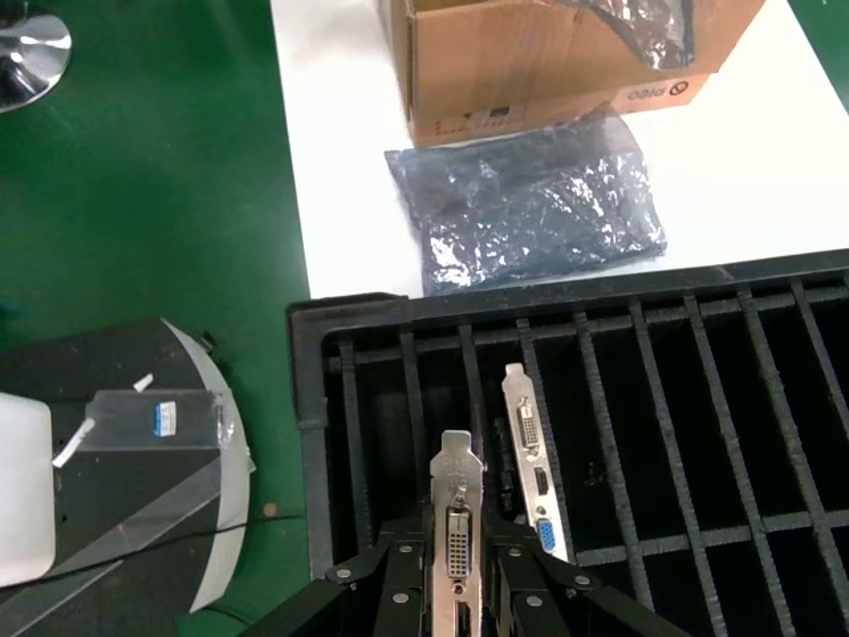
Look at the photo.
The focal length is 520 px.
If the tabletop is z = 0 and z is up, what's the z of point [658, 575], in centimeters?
8.9 cm
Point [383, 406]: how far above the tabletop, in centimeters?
2.0 cm
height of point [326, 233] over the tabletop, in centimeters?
0.0 cm
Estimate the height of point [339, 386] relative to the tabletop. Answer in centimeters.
11.7 cm
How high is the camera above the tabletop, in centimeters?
45.4 cm
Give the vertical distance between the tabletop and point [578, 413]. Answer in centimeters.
9.1 cm
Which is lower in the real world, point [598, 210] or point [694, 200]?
Point [694, 200]
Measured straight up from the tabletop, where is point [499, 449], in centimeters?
12.3 cm
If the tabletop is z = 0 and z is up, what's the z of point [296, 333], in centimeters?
15.0 cm
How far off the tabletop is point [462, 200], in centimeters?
3.5 cm
